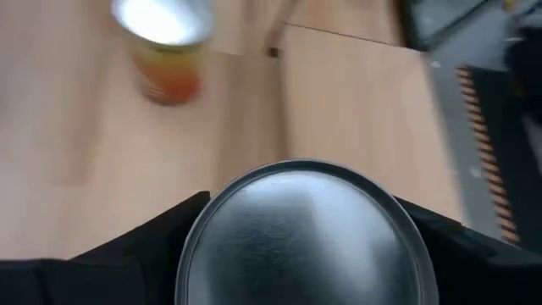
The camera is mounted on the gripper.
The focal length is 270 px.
Lining my fingers up with the shelf board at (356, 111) takes a sideways move of 8.0 cm to the right.
Projected onto the approach axis, the distance from the fingertips to the shelf board comes to 18.9 cm.
The silver-topped can appears at a camera distance of 7.8 cm.
